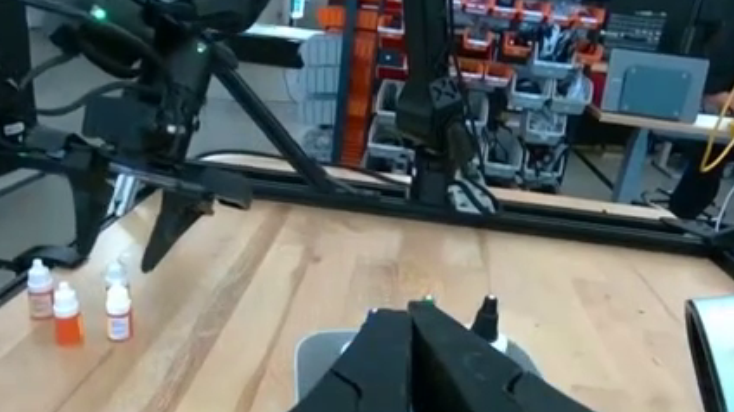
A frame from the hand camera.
(1) Verify: pixel (452, 97) has smaller depth from the camera than pixel (686, 16). Write 1 for yes and 0 for no.
Solution: 1
(2) Verify: pixel (515, 309) has smaller depth from the camera than pixel (324, 149). Write 1 for yes and 0 for no.
Solution: 1
(3) Verify: pixel (617, 59) has smaller depth from the camera than pixel (424, 270). Write 1 for yes and 0 for no.
Solution: 0
(4) please estimate depth for pixel (92, 30)
Reply in plain English.
Solution: The depth at pixel (92, 30) is 41.8 cm.
